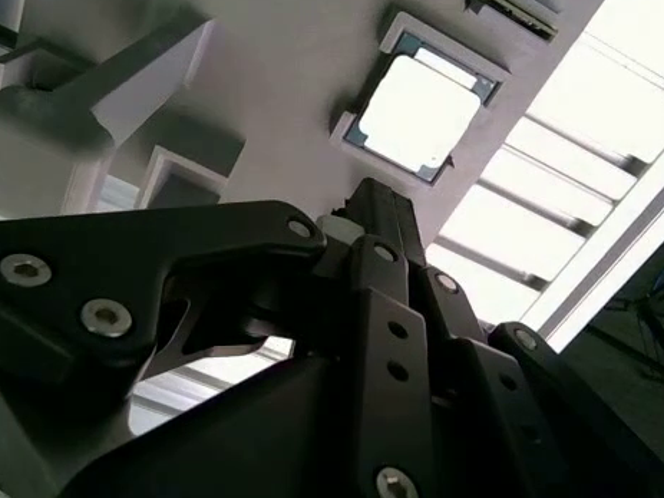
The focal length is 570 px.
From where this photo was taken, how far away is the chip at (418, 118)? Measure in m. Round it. 0.25 metres
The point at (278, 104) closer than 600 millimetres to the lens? yes
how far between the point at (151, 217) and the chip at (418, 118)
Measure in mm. 174 millimetres
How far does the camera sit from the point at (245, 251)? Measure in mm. 101 millimetres
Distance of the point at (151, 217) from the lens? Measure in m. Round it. 0.10 metres
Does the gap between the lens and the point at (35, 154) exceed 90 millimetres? yes
